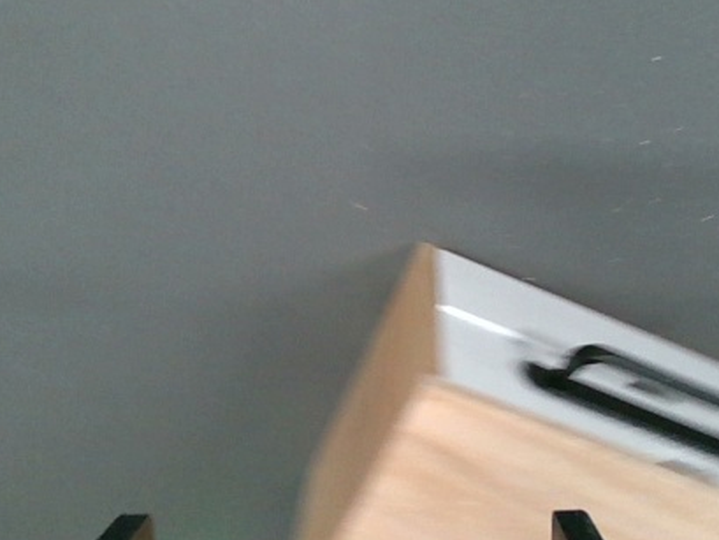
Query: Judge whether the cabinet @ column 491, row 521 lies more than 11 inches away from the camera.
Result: Yes.
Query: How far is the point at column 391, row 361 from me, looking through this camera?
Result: From the lens, the point at column 391, row 361 is about 46.1 centimetres away.
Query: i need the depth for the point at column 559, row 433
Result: The camera is separated from the point at column 559, row 433 by 35.1 centimetres.
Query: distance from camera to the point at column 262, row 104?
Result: The point at column 262, row 104 is at a depth of 50.9 centimetres.
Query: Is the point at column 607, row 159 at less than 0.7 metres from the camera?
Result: Yes.
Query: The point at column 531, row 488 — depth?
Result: Seen from the camera, the point at column 531, row 488 lies at a depth of 36.6 centimetres.
